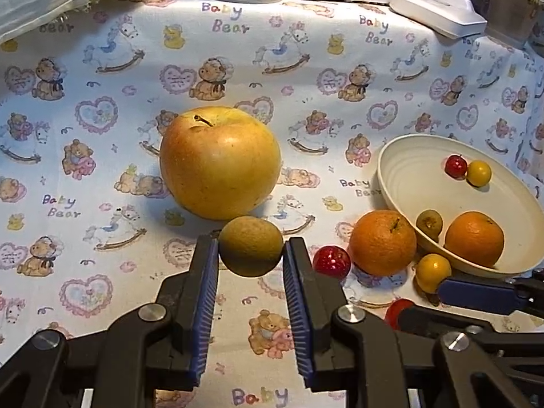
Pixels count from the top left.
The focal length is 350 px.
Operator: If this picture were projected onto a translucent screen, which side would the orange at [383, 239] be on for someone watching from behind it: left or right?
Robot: left
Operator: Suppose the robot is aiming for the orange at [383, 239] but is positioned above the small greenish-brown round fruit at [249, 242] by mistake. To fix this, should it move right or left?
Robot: right
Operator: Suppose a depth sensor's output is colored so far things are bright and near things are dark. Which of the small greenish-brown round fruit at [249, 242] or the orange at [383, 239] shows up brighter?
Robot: the orange
